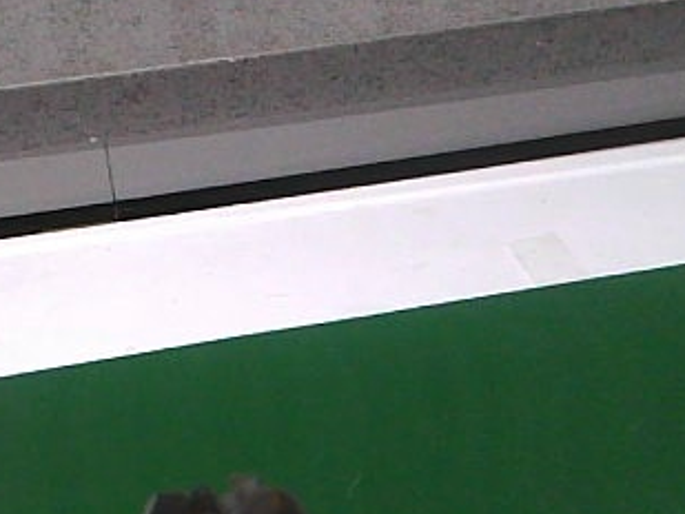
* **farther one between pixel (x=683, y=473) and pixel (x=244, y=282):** pixel (x=244, y=282)
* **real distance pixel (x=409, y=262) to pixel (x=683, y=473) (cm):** 23.9
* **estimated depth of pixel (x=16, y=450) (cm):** 39.6
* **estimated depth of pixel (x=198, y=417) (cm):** 41.0
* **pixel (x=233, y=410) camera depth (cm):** 41.3
